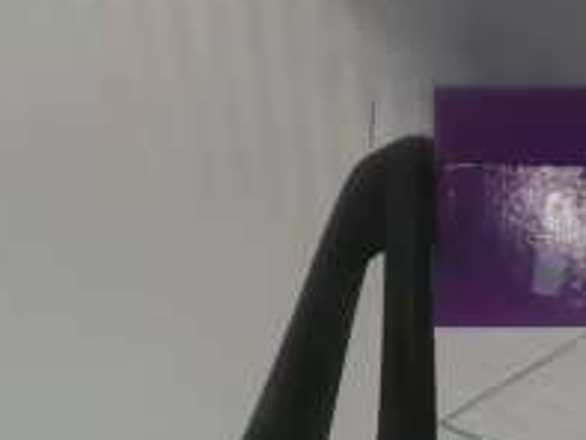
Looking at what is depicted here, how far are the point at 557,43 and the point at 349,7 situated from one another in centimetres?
2.9

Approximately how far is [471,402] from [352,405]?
0.075 ft

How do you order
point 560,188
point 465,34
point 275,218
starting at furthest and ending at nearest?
1. point 275,218
2. point 465,34
3. point 560,188

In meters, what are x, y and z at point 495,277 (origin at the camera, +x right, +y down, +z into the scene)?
(0.026, 0.007, 0.120)

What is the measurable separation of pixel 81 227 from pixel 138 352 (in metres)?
0.030

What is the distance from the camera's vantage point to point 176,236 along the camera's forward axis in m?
0.161

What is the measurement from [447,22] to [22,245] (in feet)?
0.257

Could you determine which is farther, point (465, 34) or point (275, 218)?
point (275, 218)

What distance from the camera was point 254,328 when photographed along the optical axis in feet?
0.571

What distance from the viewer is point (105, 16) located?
13.6 centimetres

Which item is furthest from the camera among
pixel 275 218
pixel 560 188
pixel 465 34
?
pixel 275 218

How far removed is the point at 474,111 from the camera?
11.9 centimetres

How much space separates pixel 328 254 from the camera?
109mm

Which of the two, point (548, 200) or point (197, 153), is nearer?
point (548, 200)

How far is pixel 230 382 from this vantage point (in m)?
0.184

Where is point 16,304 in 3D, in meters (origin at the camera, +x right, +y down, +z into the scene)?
(-0.045, 0.014, 0.174)

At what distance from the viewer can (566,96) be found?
0.120 metres

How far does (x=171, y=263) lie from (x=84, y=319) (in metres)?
0.021

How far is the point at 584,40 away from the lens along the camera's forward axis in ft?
0.429

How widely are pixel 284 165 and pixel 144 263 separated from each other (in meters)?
0.032

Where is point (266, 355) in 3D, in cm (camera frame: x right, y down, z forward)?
(-0.4, 2.4, 17.8)

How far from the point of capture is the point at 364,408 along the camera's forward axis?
0.187 metres
